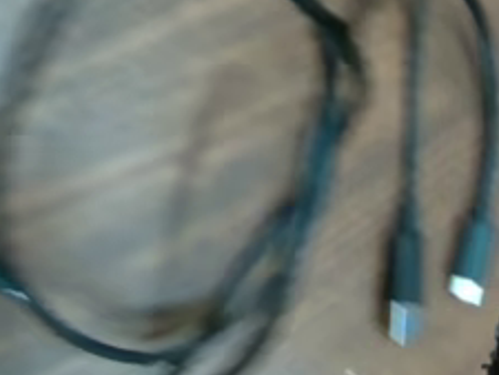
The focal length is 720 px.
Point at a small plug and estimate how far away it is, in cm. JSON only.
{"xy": [475, 238], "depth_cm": 26.6}
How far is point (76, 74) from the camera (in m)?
0.235
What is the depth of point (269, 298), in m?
0.249
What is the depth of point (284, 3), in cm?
25.5
